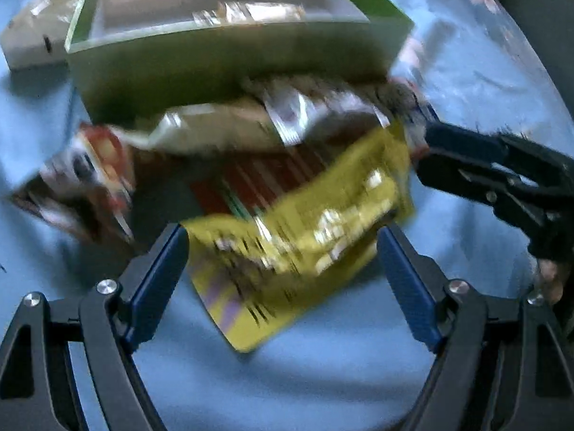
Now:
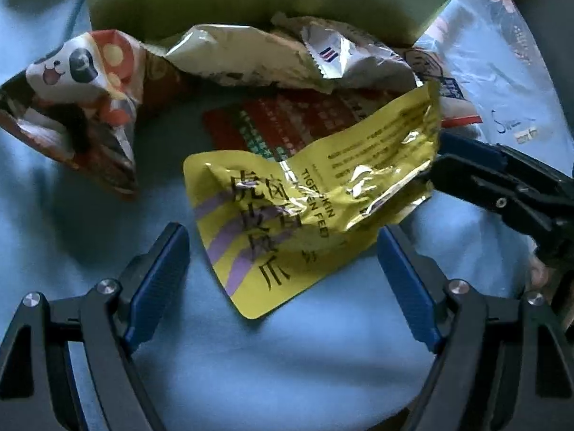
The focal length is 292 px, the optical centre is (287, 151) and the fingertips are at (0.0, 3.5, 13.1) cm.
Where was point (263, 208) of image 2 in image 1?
[242, 262]
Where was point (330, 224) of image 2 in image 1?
[302, 270]
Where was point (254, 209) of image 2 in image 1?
[236, 263]
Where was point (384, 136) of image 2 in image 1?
[345, 181]
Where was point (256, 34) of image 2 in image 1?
[222, 114]
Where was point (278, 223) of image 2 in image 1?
[257, 273]
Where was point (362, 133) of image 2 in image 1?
[325, 181]
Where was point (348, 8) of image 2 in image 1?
[314, 59]
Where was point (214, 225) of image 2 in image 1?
[205, 279]
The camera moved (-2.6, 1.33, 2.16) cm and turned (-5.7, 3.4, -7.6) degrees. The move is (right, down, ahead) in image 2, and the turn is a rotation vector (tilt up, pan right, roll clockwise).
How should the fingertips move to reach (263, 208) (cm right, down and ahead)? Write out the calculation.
In image 1: (242, 262)
Lens distortion: small
Corrected for the turn = (242, 262) rotated by (5.7, -3.4, 7.6) degrees = (214, 223)
Parallax in x = 214 - 263 = -49 px
Pixels from centre = 214 - 287 = -73 px
Depth = (focal length * move right - pixels from centre * move ahead) / parallax = (292 * (-2.6) - (-73) * 2.16) / (-49) = (-759.2 - (-157.68)) / (-49) = -601.52 / (-49) = 12.3 cm
Right of the camera = (x - centre x) * depth / focal length = (263 - 287) * 12.3 / 292 = -1.0 cm
Down from the camera = (y - centre y) * depth / focal length = (208 - 151) * 12.3 / 292 = 2.4 cm
From the fingertips = (right, down, depth) - fingertips = (-1.0, 2.4, 12.3) - (0.0, 3.5, 13.1) = (-1.0, -1.1, -0.8) cm
Between the fingers? maybe
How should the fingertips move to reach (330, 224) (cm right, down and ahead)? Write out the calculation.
In image 1: (302, 270)
Lens distortion: small
Corrected for the turn = (302, 270) rotated by (5.7, -3.4, 7.6) degrees = (271, 237)
Parallax in x = 271 - 330 = -59 px
Pixels from centre = 271 - 287 = -16 px
Depth = (focal length * move right - pixels from centre * move ahead) / parallax = (292 * (-2.6) - (-16) * 2.16) / (-59) = (-759.2 - (-34.56)) / (-59) = -724.64 / (-59) = 12.3 cm
Right of the camera ~ 1.9 cm
Down from the camera ~ 3.2 cm
From the fingertips = (right, down, depth) - fingertips = (1.9, 3.2, 12.3) - (0.0, 3.5, 13.1) = (1.9, -0.3, -0.8) cm
Between the fingers? yes
